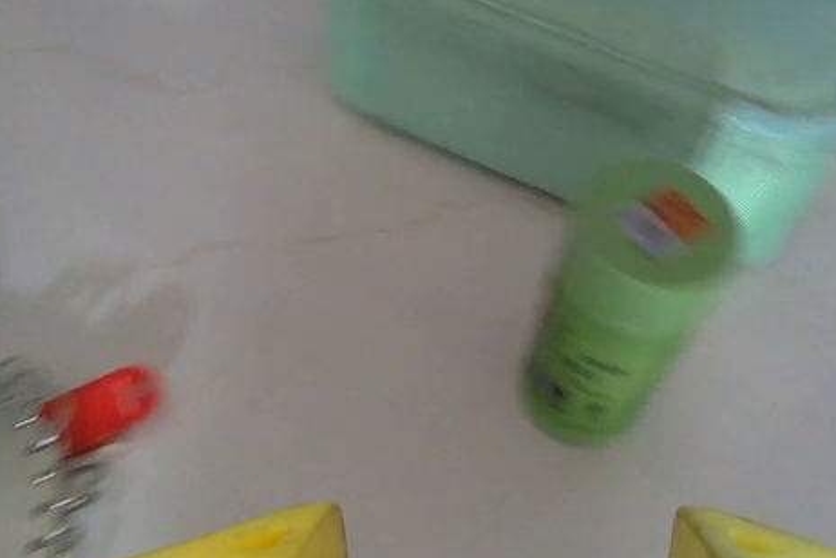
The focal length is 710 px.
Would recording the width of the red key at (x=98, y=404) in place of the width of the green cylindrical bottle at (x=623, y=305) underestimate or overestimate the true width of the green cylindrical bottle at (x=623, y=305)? Underestimate.
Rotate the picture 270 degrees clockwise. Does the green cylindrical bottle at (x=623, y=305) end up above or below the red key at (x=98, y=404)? Above.
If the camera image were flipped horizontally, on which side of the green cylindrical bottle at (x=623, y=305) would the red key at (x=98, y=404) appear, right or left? Right.
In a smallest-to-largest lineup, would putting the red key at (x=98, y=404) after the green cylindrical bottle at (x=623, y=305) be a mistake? Yes.
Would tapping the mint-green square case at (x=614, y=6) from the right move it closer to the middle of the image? Yes.
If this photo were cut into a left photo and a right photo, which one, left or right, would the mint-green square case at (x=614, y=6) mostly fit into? Right.
